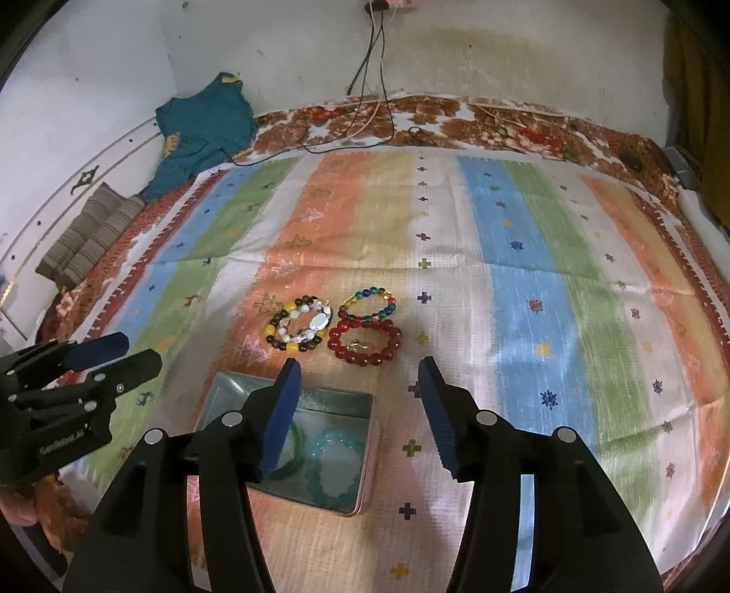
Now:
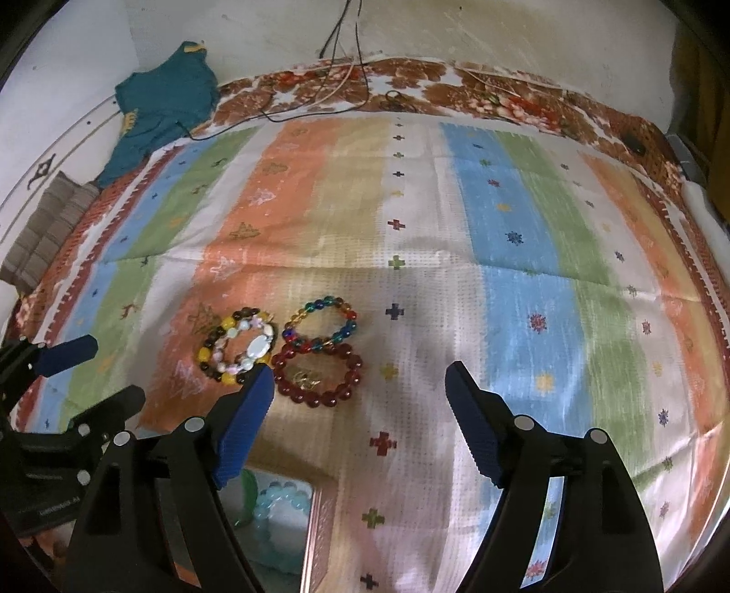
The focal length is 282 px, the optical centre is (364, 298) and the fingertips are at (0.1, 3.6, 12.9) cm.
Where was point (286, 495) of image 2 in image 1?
[339, 435]
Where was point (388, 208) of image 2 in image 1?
[416, 224]
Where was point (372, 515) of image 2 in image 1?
[411, 445]
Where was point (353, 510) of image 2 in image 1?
[395, 442]
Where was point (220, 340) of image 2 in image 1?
[284, 320]
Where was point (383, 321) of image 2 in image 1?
[415, 304]
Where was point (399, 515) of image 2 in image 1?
[434, 444]
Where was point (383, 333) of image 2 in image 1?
[416, 312]
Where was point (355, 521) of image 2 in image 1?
[396, 452]
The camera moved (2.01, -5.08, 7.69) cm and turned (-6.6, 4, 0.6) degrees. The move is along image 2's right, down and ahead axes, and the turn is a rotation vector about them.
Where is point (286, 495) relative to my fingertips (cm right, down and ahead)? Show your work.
Match in image 1: (339, 435)
Lens distortion: too large to triangulate
Depth ≈ 16.6 cm
Right of the camera ≈ -5.8 cm
Down from the camera ≈ 14.8 cm
From the fingertips = (right, down, depth) − fingertips = (-5.8, 14.8, 16.6) − (0.1, 3.6, 12.9) = (-5.9, 11.2, 3.7) cm
Between the fingers? no
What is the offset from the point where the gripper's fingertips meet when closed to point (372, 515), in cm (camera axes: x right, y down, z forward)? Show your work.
Match in image 1: (411, 445)
Lens distortion: too large to triangulate
Depth ≈ 15.2 cm
Right of the camera ≈ 0.5 cm
Down from the camera ≈ 15.1 cm
From the fingertips = (right, down, depth) − fingertips = (0.5, 15.1, 15.2) − (0.1, 3.6, 12.9) = (0.4, 11.5, 2.3) cm
Between the fingers? no
